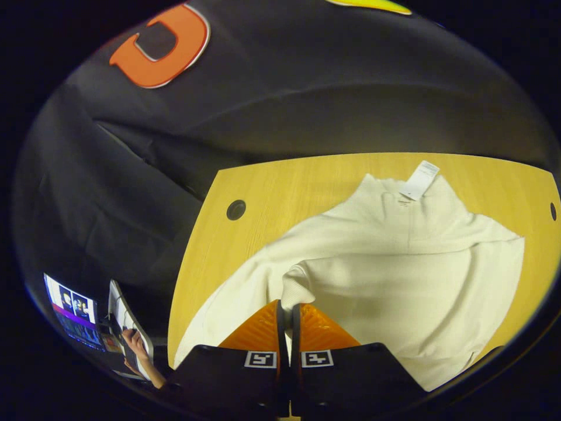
The depth at the cream long-sleeved garment at [410, 264] is 21.3 cm.
Measured point to point, the spot at [312, 141] and the spot at [321, 186] are 11.3 cm apart.
The depth of the wooden table at [274, 192] is 41.4 cm.
Seen from the camera, the spot at [312, 141] lies at a depth of 37.1 cm.
Between the spot at [169, 256] and the spot at [210, 275], the one that comes first in depth is the spot at [210, 275].
The range offset of the spot at [291, 279] beyond the spot at [283, 352] is 8.3 cm.
